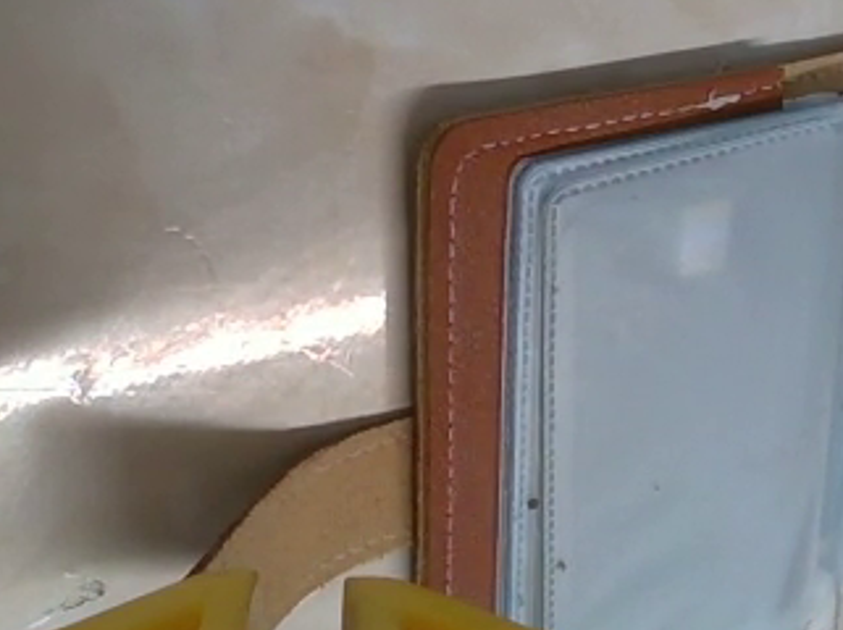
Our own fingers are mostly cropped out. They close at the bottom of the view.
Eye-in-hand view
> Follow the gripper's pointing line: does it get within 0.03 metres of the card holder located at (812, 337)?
No
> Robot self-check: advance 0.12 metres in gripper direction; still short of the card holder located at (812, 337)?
No
